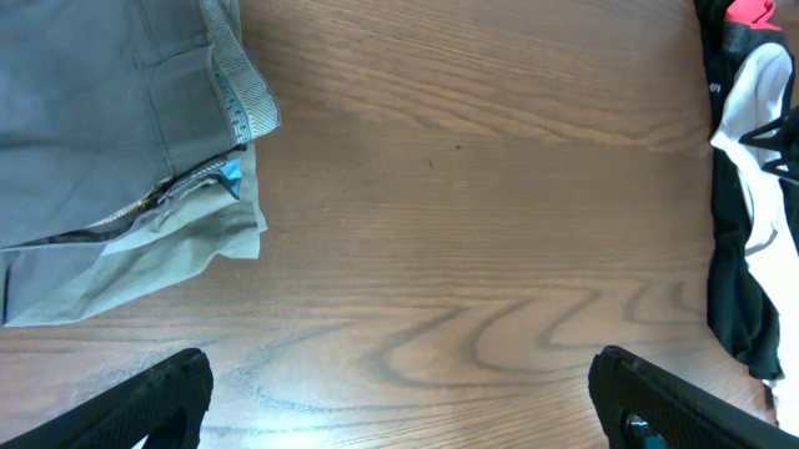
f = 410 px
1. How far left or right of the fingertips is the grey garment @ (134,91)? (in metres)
0.150 metres to the left.
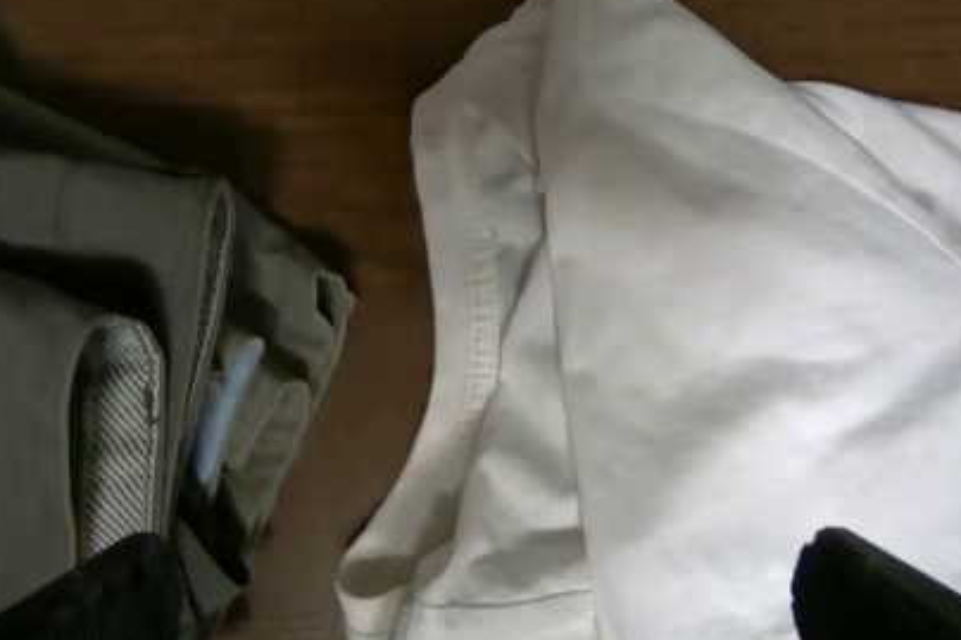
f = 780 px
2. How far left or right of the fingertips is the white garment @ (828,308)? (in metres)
0.111 metres to the right.
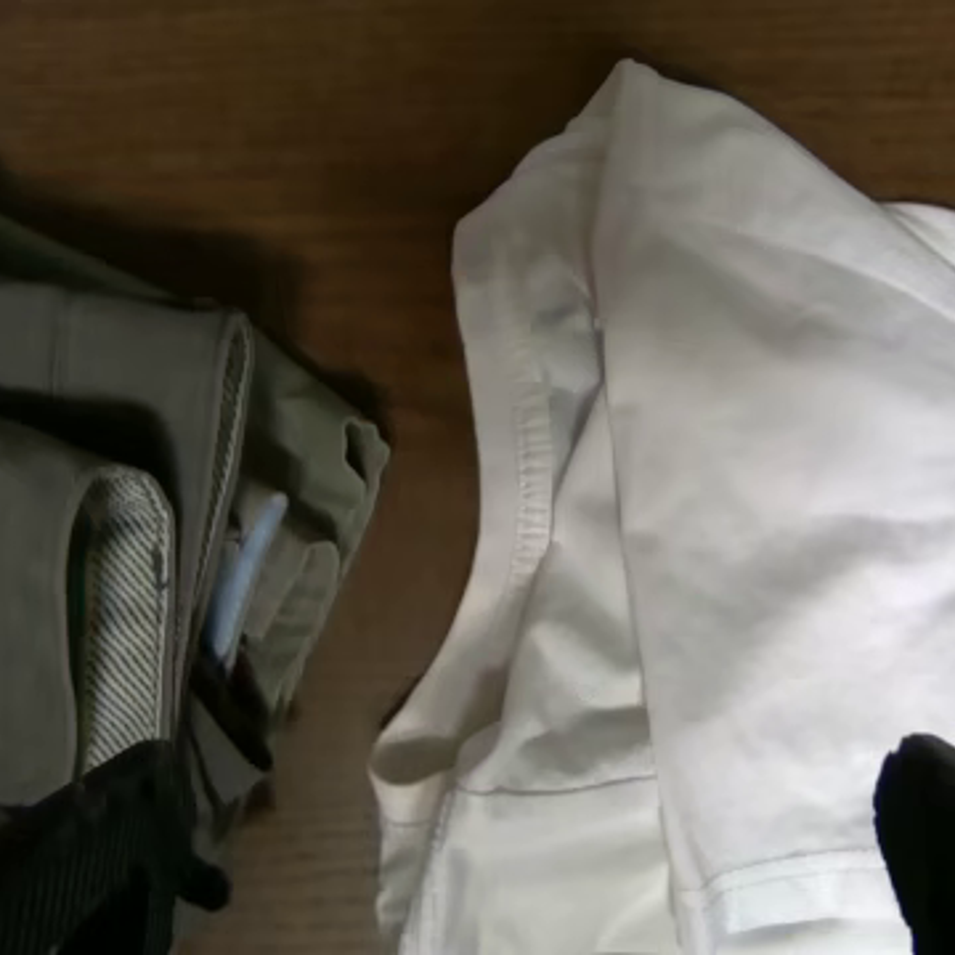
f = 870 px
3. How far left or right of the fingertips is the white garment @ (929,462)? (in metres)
0.114 metres to the right.
